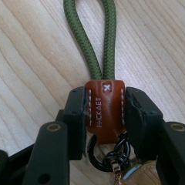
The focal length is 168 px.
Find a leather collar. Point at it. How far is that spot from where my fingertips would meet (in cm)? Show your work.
Where the fingertips would meet: at (105, 102), depth ≈ 11.2 cm
Leather collar: at (104, 110), depth ≈ 8.6 cm
Forward = object depth − fingertip depth = 8.6 − 11.2 = -2.6 cm
Right of the fingertips ≈ -0.3 cm
Down from the fingertips ≈ 0.3 cm
Straight-line distance = √(forward² + right² + down²) = √((-2.6)² + (-0.3)² + 0.3²) = 2.6 cm
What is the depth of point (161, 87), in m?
0.11
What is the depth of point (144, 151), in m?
0.07
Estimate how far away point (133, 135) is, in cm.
7.9
